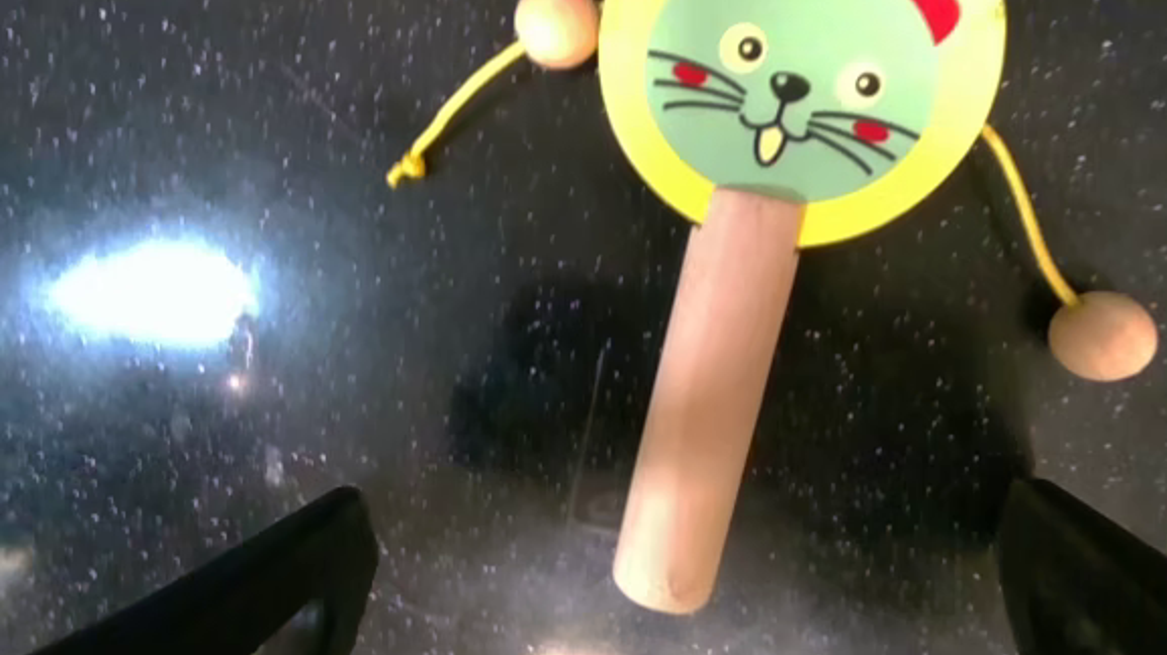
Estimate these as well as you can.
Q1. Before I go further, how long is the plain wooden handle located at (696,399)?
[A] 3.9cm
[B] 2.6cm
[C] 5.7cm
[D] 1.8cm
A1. C

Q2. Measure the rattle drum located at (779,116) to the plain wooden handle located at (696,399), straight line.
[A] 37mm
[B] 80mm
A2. A

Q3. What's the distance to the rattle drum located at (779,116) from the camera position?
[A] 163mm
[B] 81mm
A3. B

